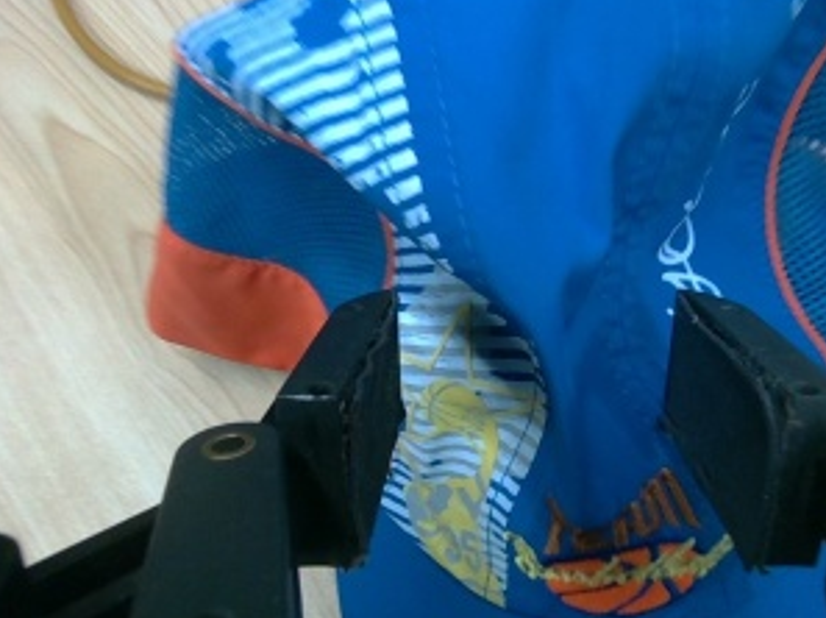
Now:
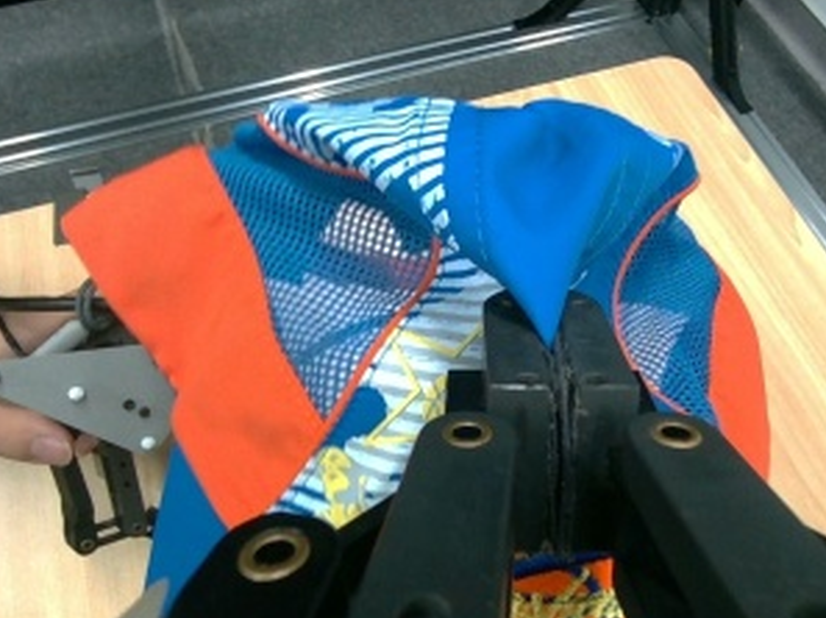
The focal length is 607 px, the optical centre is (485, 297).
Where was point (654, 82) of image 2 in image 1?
out of view
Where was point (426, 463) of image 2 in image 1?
on the gripper
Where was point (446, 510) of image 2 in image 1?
on the gripper
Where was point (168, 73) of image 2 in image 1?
out of view
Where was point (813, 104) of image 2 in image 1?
out of view
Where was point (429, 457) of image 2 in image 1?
on the gripper
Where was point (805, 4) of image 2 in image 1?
out of view
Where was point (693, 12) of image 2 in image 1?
out of view
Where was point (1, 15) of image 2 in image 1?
out of view
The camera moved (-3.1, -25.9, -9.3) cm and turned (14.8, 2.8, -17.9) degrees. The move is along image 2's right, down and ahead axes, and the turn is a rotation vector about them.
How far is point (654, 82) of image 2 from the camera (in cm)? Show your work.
Same point in image 1: out of view, so can't triangulate
Estimated depth ≈ 54.0 cm
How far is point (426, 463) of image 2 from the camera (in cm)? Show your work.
Same point in image 1: it moves with the camera, so can't triangulate
Estimated depth ≈ 6.5 cm
